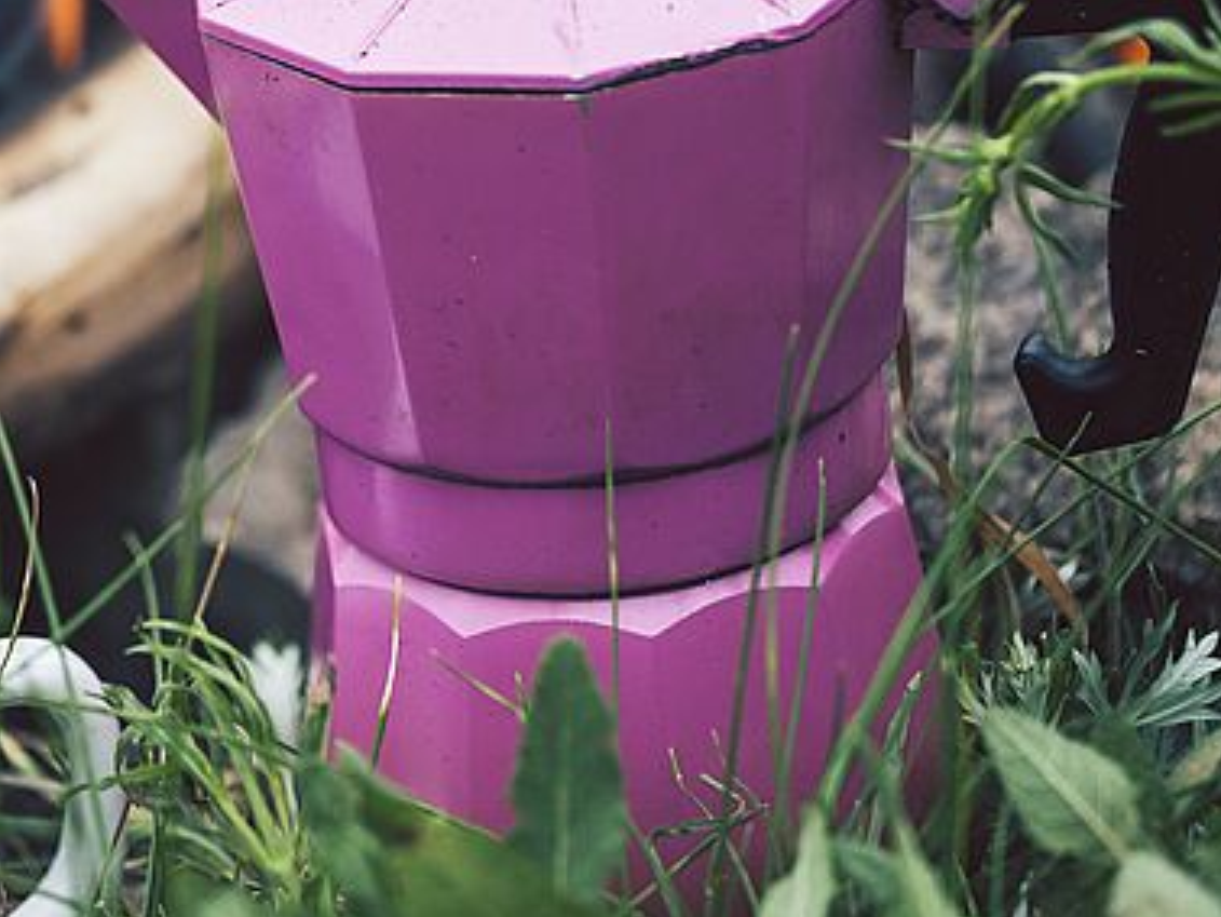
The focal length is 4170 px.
Input: how far away is the pink moka pot from the camera in this shot
Give it in centimetres.
Output: 53 cm
Input: Is pixel (147, 234) nearer to the camera than pixel (811, 568), or the other way round?
Output: Pixel (811, 568)
Input: Estimate how far from the lens the faceted pot body is. Give it in centimetres.
Output: 53 cm
Input: Find the real distance, not the image one, between the pink moka pot seen at (633, 238) and pixel (811, 568). Give it in centimetres.
Output: 6 cm
